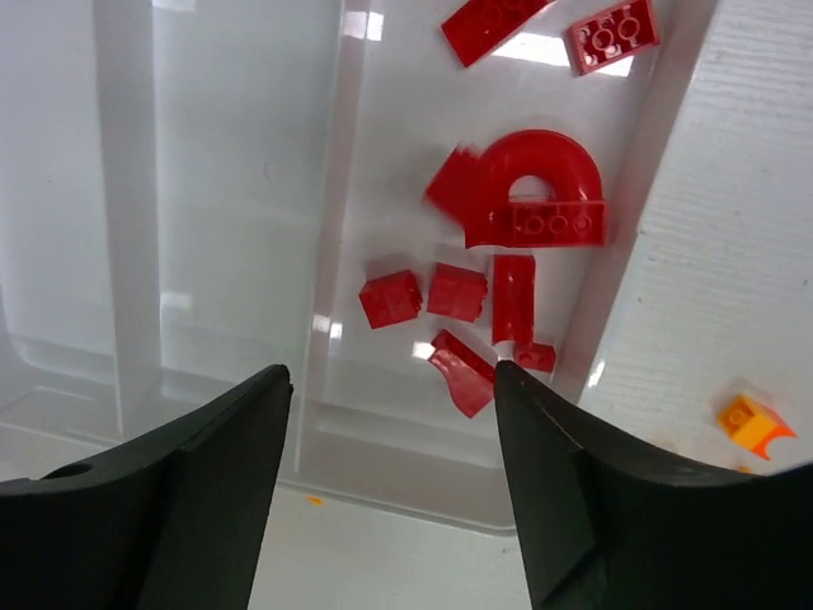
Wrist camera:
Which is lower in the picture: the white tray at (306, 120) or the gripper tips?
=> The gripper tips.
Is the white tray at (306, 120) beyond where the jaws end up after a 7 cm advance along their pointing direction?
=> Yes.
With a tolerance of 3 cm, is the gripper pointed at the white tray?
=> No.
